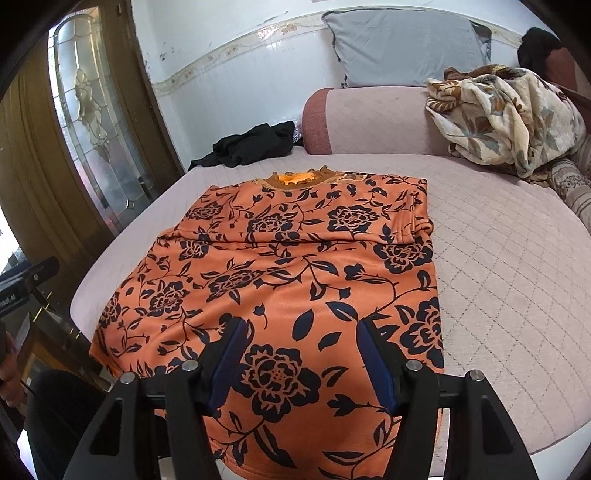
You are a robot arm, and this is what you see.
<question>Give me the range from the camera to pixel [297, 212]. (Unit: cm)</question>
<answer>36.3 centimeters.</answer>
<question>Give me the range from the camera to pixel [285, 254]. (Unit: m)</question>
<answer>0.303 meters.</answer>
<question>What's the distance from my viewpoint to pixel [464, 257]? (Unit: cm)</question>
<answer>23.3 centimeters.</answer>
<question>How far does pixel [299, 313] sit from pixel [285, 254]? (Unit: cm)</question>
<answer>10.3 centimeters.</answer>
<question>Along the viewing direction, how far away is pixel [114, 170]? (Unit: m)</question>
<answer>0.746 meters.</answer>
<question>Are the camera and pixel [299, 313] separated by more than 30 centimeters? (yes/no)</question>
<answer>No.</answer>
